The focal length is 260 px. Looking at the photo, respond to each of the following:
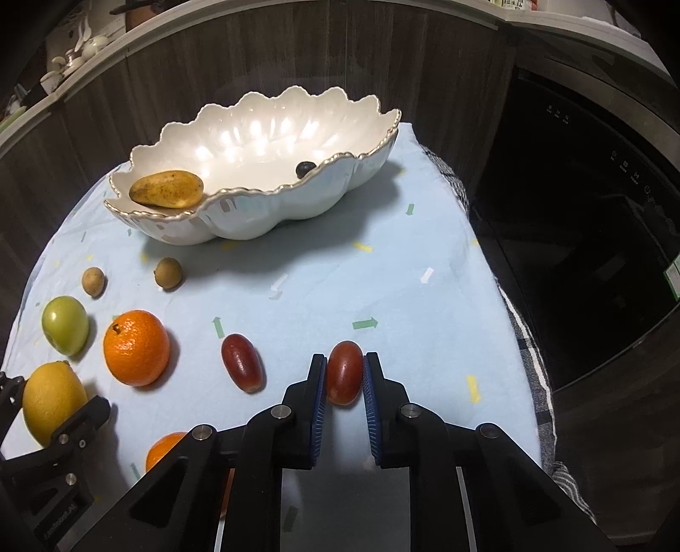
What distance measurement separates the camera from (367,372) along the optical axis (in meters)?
0.102

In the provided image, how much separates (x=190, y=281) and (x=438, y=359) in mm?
175

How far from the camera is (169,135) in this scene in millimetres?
228

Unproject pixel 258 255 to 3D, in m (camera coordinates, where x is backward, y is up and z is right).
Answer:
(-0.182, 0.027, -0.062)

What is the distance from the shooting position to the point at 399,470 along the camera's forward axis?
103mm

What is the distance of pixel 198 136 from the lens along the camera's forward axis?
0.256 meters

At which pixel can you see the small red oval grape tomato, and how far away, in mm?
(344,378), 108 mm

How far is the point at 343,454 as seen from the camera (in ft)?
0.357

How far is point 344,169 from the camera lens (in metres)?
0.140

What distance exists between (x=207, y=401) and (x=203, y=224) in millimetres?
101

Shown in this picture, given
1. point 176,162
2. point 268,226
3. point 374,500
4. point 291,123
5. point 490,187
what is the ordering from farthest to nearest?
point 490,187 > point 291,123 > point 176,162 > point 268,226 > point 374,500

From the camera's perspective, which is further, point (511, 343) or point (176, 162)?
point (176, 162)

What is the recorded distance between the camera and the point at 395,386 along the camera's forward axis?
3.54 inches

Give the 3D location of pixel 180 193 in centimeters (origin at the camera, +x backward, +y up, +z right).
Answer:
(-18.5, 8.7, -14.2)

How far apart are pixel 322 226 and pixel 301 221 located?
0.73 inches

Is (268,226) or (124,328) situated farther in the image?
(268,226)

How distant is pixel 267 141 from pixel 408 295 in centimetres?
27.0

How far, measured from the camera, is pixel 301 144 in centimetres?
27.7
